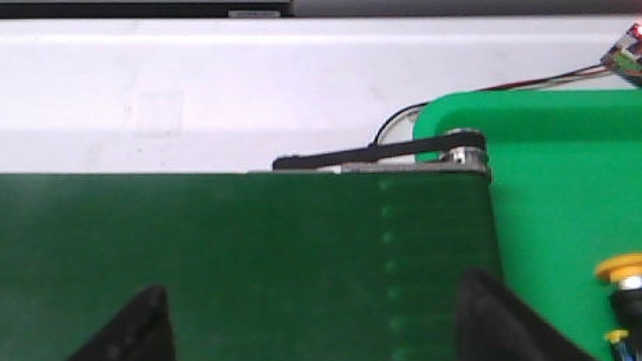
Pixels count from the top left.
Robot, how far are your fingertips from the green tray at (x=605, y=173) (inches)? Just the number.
14.3
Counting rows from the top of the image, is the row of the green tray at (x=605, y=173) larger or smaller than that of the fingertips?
smaller
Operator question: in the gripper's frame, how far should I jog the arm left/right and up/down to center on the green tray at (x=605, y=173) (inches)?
right by 7.1, then down by 3.8
